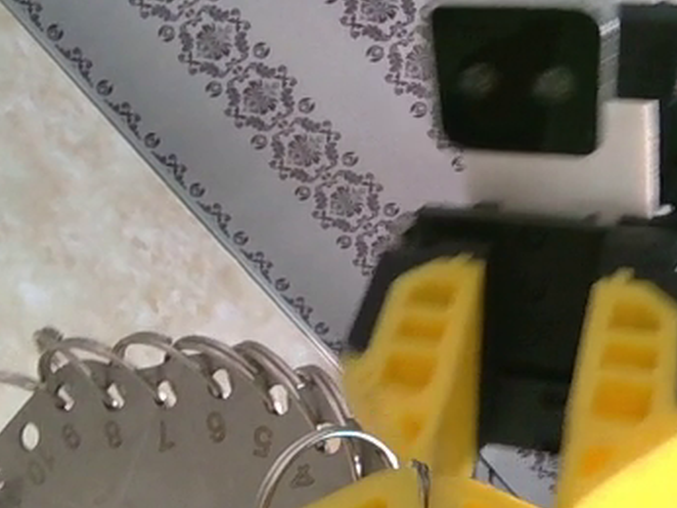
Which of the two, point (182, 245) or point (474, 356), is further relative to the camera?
point (182, 245)

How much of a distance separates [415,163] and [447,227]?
0.478 meters

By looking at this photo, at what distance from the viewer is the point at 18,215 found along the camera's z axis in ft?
1.580

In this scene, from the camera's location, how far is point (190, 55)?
670mm

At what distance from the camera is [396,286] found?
0.605ft

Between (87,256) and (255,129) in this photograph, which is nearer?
(87,256)

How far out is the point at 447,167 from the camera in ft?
2.205

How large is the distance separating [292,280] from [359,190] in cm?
11.7

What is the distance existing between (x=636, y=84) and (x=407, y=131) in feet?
1.631

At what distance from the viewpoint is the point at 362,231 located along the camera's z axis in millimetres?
718

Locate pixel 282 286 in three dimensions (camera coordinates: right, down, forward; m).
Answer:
(-0.052, 0.031, 0.756)

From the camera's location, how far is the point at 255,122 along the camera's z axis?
68.6cm

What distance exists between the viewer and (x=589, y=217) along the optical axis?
209mm

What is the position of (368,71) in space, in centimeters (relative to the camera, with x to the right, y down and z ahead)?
(2.7, -15.4, 64.7)

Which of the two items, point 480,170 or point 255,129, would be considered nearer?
point 480,170

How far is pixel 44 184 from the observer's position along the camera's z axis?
1.686 ft

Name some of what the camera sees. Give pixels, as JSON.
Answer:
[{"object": "numbered plate", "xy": [98, 481]}]

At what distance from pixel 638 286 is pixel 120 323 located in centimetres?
38.9
